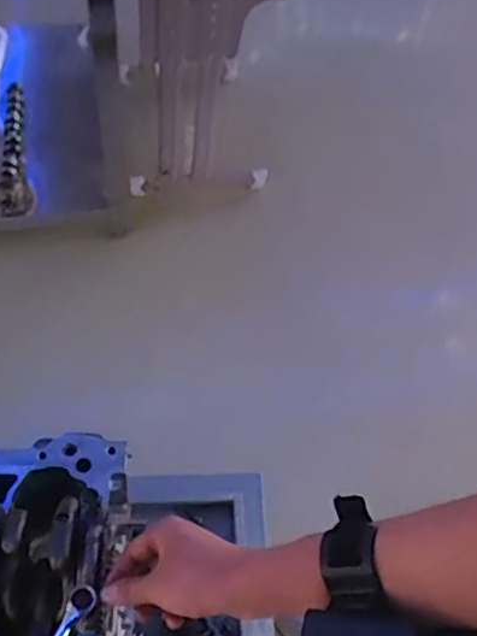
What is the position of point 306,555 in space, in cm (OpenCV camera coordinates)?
(4.4, 15.5, 46.3)

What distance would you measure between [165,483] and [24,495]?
25.20 inches

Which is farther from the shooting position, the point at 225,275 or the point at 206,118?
the point at 225,275

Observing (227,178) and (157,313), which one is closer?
(227,178)

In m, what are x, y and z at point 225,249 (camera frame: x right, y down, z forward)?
(-0.037, -0.194, 2.042)

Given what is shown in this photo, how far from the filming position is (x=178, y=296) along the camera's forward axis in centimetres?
211.4

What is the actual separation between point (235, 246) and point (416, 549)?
1.672 m

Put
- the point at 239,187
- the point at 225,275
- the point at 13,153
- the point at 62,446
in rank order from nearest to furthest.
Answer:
the point at 62,446 < the point at 13,153 < the point at 239,187 < the point at 225,275

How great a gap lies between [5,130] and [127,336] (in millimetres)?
696

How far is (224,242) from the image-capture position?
202.5 centimetres

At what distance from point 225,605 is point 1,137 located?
1487mm

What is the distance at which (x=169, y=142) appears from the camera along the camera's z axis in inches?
67.99

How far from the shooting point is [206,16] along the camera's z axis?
4.830ft

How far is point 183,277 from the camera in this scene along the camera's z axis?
2.065 meters

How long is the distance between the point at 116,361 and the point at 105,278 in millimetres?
287

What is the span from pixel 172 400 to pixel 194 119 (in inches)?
38.30

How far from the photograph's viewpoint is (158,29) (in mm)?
1523

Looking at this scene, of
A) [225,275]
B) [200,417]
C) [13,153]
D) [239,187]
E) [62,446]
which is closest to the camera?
[62,446]

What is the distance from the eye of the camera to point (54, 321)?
203.4cm

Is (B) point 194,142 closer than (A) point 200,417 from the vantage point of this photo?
Yes

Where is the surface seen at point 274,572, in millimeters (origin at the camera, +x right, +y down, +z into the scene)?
(23, 168, 468)

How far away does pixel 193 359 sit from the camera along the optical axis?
2.279 m

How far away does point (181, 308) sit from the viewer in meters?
2.159
